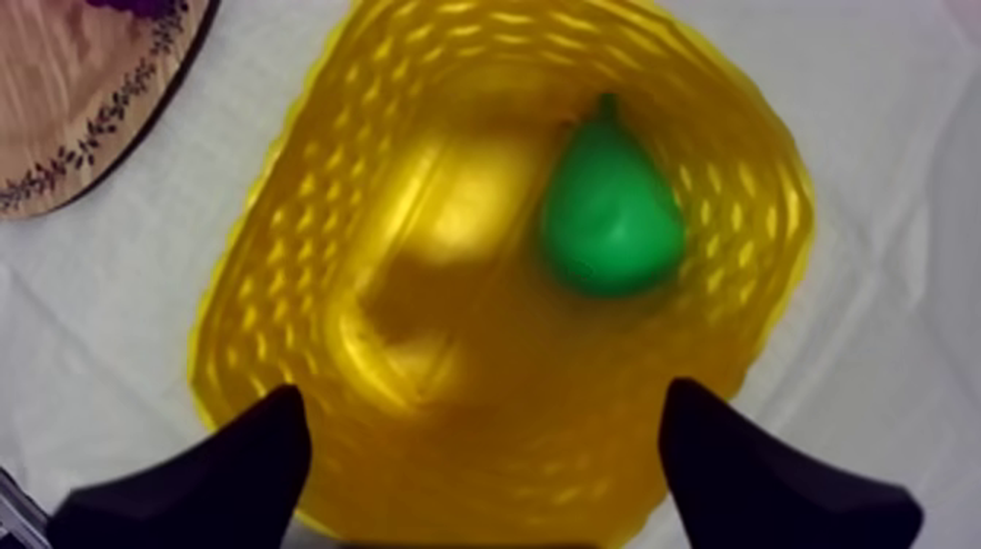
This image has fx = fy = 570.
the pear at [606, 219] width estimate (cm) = 6.4
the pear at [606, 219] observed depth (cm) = 23.6
